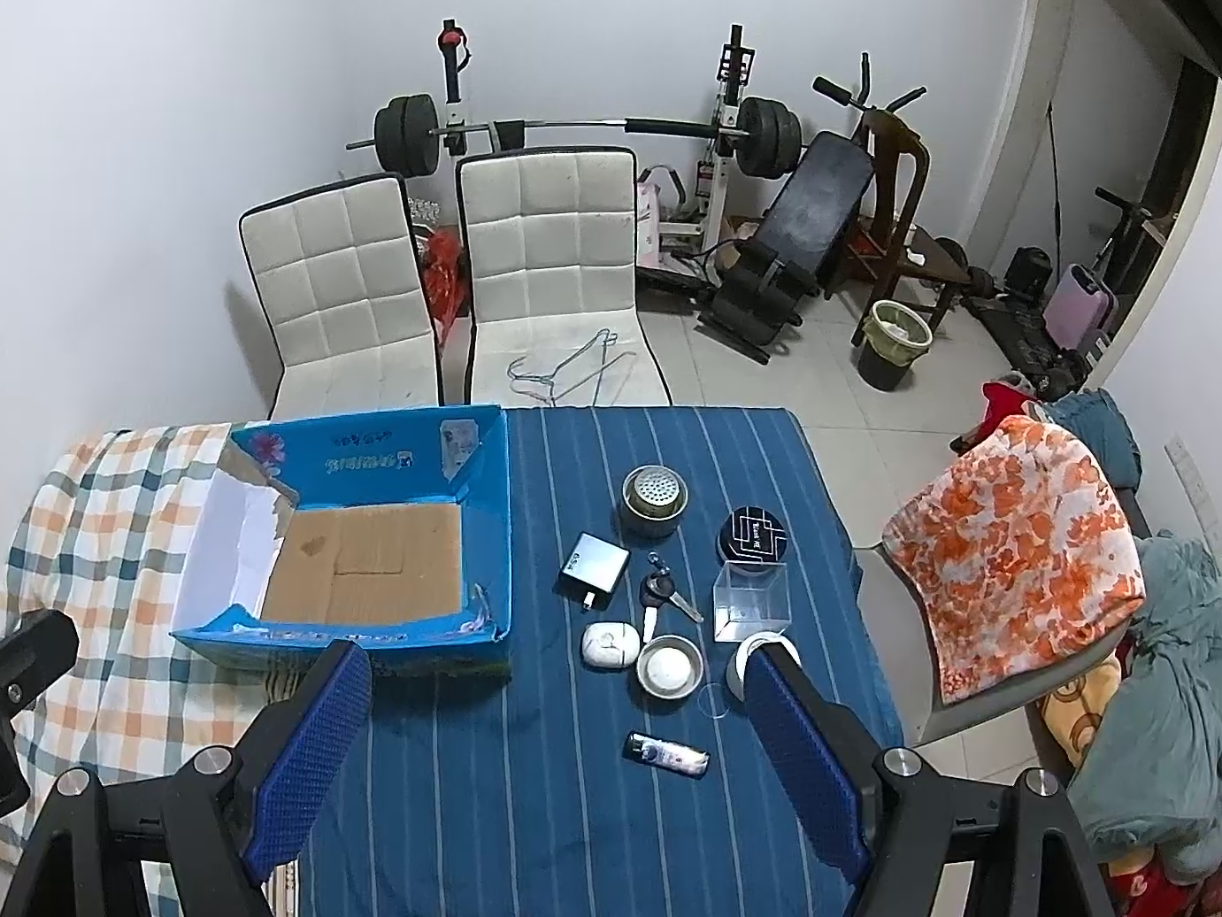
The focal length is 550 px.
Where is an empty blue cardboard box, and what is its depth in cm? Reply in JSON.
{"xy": [489, 510], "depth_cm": 54.1}
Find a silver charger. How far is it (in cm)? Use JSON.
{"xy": [592, 567], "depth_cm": 55.3}
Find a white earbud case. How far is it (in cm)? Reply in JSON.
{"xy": [609, 643], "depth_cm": 51.5}
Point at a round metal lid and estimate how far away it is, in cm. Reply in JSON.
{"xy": [669, 666], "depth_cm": 50.0}
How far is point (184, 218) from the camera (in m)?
0.918
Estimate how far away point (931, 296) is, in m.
2.103
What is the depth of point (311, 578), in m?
0.574
